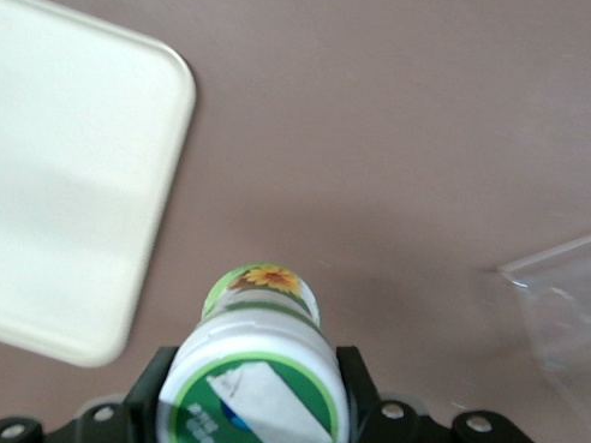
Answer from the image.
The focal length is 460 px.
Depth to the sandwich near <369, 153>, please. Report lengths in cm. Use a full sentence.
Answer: I can't spot any sandwich.
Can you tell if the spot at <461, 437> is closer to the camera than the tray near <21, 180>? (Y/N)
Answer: Y
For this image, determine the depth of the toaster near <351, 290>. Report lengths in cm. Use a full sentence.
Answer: I can't tell, because I don't see any toaster.
